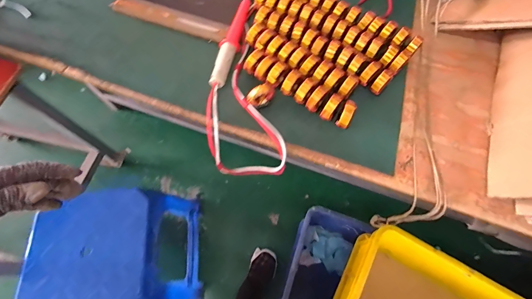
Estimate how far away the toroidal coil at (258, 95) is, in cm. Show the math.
Endpoints: (269, 84), (252, 105)
Actual size ~ 5.4 cm
Size in the image = sqrt((269 - 252)**2 + (105 - 84)**2) = 27 px
Focal length ~ 290 px
Depth = focal length * actual size / size in the image = 290 * 5.4 / 27 = 58.0 cm
